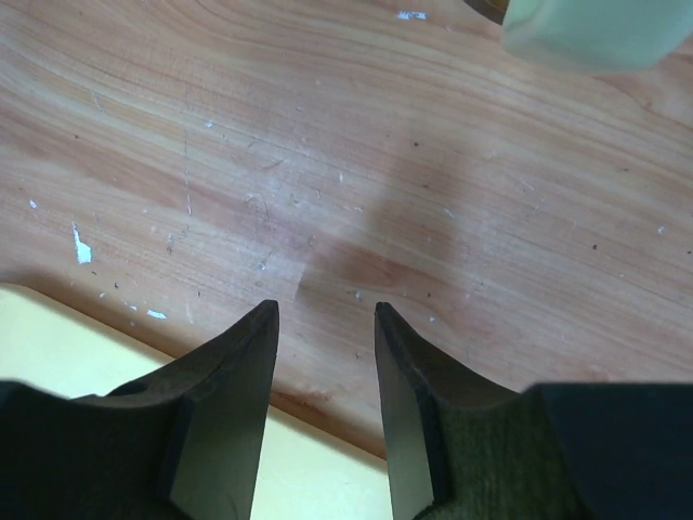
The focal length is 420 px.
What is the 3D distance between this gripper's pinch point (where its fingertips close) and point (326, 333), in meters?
0.02

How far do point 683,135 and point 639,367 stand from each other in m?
0.08

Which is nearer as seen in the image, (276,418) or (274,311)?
(274,311)

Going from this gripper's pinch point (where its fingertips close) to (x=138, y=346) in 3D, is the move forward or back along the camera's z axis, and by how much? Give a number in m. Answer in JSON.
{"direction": "forward", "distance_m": 0.033}

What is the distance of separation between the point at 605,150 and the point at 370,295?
93mm

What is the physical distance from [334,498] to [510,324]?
0.11 meters

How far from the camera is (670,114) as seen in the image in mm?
130

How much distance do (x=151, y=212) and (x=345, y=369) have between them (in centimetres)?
10.1

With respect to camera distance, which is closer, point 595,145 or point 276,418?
point 595,145

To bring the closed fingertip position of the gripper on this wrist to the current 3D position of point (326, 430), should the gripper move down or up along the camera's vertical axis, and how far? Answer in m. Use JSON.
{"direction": "down", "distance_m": 0.055}

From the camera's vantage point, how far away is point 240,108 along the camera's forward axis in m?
0.15

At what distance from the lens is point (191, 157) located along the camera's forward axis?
16.1cm

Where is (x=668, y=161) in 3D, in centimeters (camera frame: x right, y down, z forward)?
(10.4, -3.1, 13.4)

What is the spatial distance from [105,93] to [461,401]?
0.552ft

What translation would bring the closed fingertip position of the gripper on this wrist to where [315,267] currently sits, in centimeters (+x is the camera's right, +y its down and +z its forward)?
(-0.4, -1.6, 1.4)

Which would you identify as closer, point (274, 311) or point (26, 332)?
point (274, 311)

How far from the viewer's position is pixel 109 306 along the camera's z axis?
18.3 cm

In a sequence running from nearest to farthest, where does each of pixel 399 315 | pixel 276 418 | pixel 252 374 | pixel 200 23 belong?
pixel 252 374 < pixel 399 315 < pixel 200 23 < pixel 276 418

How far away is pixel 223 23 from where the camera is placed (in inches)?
5.78

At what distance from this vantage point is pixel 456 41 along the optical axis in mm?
136

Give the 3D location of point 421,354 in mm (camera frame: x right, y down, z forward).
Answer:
(18, 22, 95)

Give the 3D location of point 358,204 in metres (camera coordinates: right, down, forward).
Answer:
(0.006, -0.019, 0.154)

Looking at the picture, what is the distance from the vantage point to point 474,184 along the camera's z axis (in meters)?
0.14

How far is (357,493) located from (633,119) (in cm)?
17.6

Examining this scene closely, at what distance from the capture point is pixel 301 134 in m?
0.15

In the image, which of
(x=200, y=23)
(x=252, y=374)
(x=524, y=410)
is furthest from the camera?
(x=200, y=23)

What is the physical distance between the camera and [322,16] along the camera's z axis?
0.14 metres
